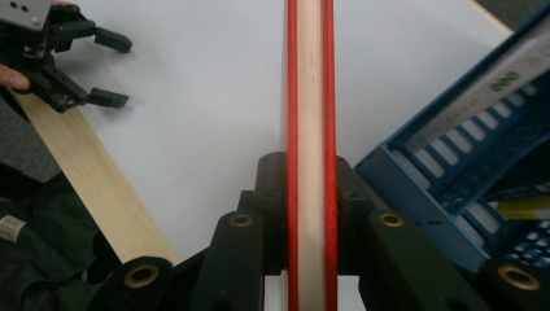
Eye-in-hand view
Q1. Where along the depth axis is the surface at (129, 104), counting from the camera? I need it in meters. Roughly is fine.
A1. It's about 0.36 m away.

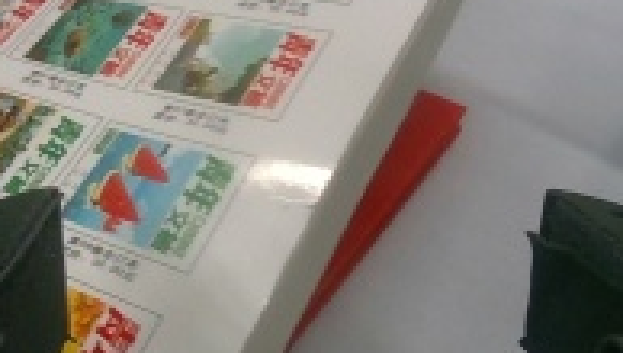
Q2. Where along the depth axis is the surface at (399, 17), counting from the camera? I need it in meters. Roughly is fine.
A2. It's about 0.15 m away.

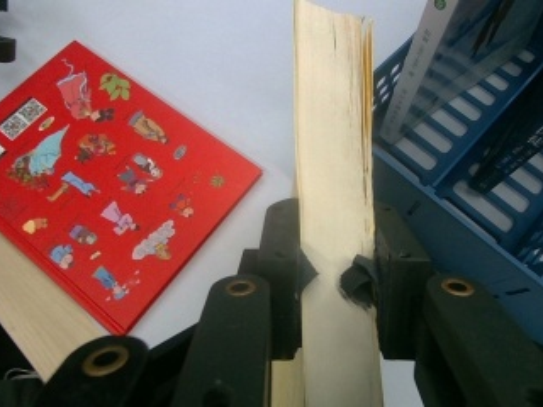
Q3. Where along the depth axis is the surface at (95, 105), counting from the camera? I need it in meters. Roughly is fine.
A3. It's about 0.35 m away.

